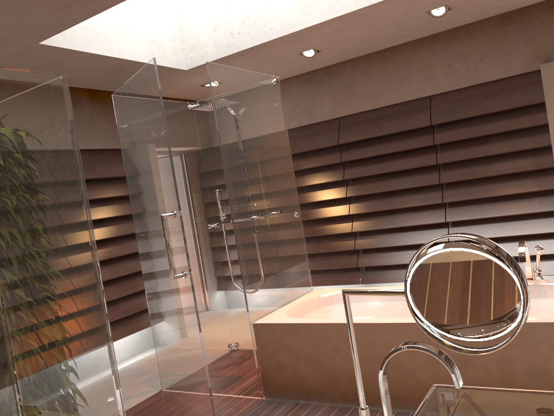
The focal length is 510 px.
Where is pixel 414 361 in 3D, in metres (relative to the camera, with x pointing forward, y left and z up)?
(2.78, -0.74, -0.83)

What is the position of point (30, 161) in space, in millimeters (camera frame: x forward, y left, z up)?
(1573, 759, 144)

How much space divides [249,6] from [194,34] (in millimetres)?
591

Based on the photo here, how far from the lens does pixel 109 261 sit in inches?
192

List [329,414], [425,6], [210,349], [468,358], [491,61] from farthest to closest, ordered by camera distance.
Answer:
[491,61] → [210,349] → [425,6] → [329,414] → [468,358]

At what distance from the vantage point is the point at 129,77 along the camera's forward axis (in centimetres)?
444

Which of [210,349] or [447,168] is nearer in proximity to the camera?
[210,349]

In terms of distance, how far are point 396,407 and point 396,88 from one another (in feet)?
10.8

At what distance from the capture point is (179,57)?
446 centimetres

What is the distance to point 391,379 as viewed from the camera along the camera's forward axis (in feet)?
9.39

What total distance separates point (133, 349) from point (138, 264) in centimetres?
85

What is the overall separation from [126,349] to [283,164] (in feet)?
8.35

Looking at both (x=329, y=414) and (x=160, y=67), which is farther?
(x=160, y=67)

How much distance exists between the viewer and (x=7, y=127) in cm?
152

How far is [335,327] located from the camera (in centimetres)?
301

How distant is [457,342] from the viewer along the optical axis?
265 centimetres

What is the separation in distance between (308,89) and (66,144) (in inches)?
167

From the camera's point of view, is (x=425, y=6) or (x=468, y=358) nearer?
(x=468, y=358)

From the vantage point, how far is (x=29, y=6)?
2733 millimetres

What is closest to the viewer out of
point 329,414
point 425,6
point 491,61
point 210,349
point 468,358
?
point 468,358

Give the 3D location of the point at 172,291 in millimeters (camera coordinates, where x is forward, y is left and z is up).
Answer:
(3309, 678, -537)

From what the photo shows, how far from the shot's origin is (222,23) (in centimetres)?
427

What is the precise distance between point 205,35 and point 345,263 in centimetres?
277
